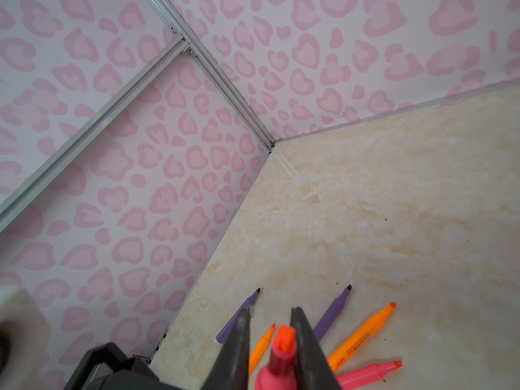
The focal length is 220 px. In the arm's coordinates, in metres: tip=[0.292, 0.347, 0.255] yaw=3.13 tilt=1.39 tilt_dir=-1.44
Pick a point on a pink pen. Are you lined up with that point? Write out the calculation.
Pink pen: pixel (373, 372)
Where the gripper would land if lowered vertically: below the image
Offset right in the image ≈ -0.030 m
Offset up in the image ≈ 0.028 m
Image right, in the arm's axes = (cos(yaw), sin(yaw)) = (cos(3.13), sin(3.13)) = (-1.000, 0.012)
Image up, in the arm's axes = (-sin(yaw), cos(yaw)) = (-0.012, -1.000)
Move = offset right * image right + offset up * image up = -0.030 * (-1.000, 0.012) + 0.028 * (-0.012, -1.000) = (0.030, -0.028) m
Goal = tip + move = (0.292, 0.347) + (0.030, -0.028) = (0.322, 0.319) m
Distance to move = sqrt(0.030^2 + (-0.028)^2) = 0.041 m
Lined up (within 0.02 m)? 0.041 >= 0.02, so no
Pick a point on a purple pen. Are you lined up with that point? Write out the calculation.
Purple pen: pixel (249, 304)
Where the gripper would land if lowered vertically: below the image
Offset right in the image ≈ -0.222 m
Offset up in the image ≈ 0.156 m
Image right, in the arm's axes = (cos(yaw), sin(yaw)) = (cos(3.13), sin(3.13)) = (-1.000, 0.012)
Image up, in the arm's axes = (-sin(yaw), cos(yaw)) = (-0.012, -1.000)
Move = offset right * image right + offset up * image up = -0.222 * (-1.000, 0.012) + 0.156 * (-0.012, -1.000) = (0.220, -0.159) m
Goal = tip + move = (0.292, 0.347) + (0.220, -0.159) = (0.512, 0.188) m
Distance to move = sqrt(0.220^2 + (-0.159)^2) = 0.271 m
Lined up (within 0.02 m)? 0.271 >= 0.02, so no
